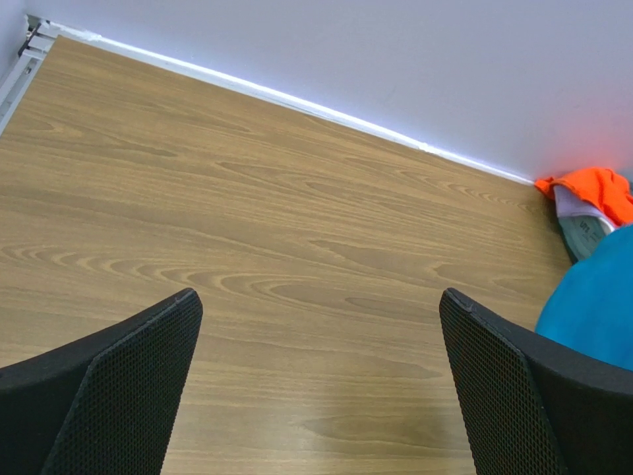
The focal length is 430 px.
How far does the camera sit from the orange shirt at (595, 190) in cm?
70.2
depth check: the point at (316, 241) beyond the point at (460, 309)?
Yes
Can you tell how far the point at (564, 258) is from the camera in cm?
73.9
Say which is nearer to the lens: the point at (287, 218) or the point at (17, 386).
point at (17, 386)
